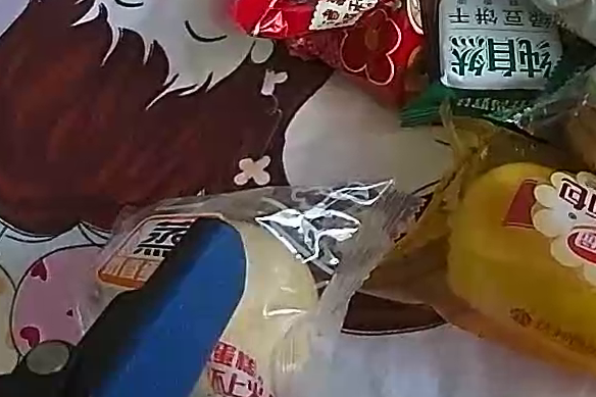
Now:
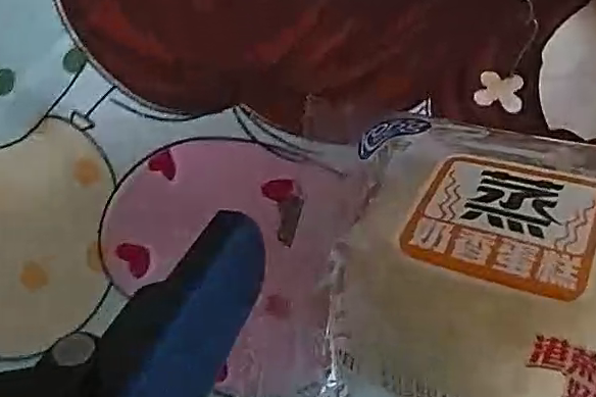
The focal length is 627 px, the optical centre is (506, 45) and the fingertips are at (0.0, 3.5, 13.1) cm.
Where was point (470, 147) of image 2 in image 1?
[164, 210]
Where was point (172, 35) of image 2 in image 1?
[37, 183]
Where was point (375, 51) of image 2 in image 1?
[164, 163]
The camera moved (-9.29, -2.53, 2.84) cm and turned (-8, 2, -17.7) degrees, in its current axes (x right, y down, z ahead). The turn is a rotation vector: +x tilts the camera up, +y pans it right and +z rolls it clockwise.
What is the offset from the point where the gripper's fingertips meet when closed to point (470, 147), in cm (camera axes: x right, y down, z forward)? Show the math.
Match in image 1: (164, 210)
Lens distortion: too large to triangulate
Depth ≈ 12.2 cm
Right of the camera = (x − centre x) × depth / focal length = (470 − 506) × 12.2 / 627 = -0.7 cm
Down from the camera = (y − centre y) × depth / focal length = (147 − 45) × 12.2 / 627 = 2.0 cm
From the fingertips = (right, down, depth) − fingertips = (-0.7, 2.0, 12.2) − (0.0, 3.5, 13.1) = (-0.7, -1.5, -0.9) cm
Between the fingers? maybe
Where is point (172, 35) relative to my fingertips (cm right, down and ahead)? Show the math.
Match in image 1: (37, 183)
Lens distortion: too large to triangulate
Depth ≈ 14.1 cm
Right of the camera ≈ -8.3 cm
Down from the camera ≈ -0.3 cm
From the fingertips = (right, down, depth) − fingertips = (-8.3, -0.3, 14.1) − (0.0, 3.5, 13.1) = (-8.3, -3.8, 1.0) cm
Between the fingers? no
